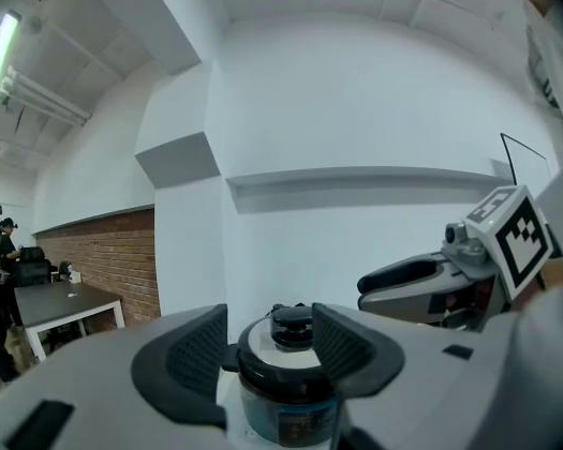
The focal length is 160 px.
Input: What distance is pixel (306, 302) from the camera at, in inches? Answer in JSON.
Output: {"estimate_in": 30.4}
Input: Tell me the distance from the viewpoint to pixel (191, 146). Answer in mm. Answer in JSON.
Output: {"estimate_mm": 561}
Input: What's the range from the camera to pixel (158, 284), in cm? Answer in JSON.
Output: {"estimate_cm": 66.3}
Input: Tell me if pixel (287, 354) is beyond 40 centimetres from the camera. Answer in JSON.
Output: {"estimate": false}
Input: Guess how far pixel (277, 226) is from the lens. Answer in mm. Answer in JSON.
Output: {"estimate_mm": 811}
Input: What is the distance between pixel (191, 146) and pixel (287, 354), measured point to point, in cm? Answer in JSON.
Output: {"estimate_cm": 73.6}
